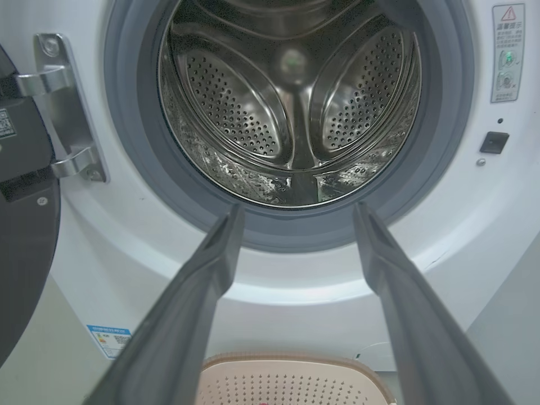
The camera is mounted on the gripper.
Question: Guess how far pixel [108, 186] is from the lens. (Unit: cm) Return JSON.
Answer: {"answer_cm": 32.5}

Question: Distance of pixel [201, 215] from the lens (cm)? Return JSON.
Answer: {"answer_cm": 33.6}

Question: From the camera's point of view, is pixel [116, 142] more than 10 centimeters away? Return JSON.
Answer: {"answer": true}

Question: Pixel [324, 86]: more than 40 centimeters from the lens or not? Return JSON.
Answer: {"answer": true}

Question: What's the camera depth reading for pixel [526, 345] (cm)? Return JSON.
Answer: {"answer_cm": 54.0}

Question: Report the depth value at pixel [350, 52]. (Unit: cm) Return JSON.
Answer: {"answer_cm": 55.0}

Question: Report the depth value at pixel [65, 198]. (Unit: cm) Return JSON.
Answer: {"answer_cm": 31.7}

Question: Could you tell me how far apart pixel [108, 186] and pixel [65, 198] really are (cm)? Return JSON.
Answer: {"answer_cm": 4.4}

